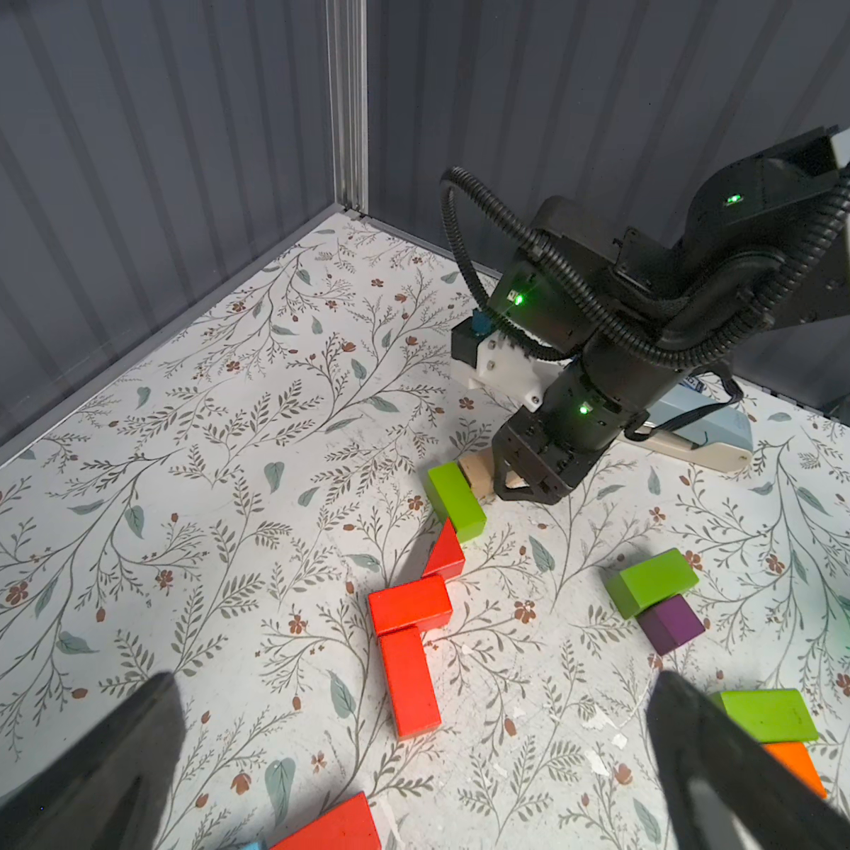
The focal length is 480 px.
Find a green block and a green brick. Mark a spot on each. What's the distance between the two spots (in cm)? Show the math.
Green block: pixel (661, 576), depth ≈ 38.0 cm
Green brick: pixel (774, 718), depth ≈ 32.7 cm
Difference across the image ≈ 9.1 cm
Depth difference = 38.0 - 32.7 = 5.3 cm
Total distance = √(difference across the image² + depth difference²) = √(9.1² + 5.3²) = 10.5 cm
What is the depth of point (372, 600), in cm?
35.5
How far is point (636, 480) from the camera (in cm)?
46.9
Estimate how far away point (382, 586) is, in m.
0.391
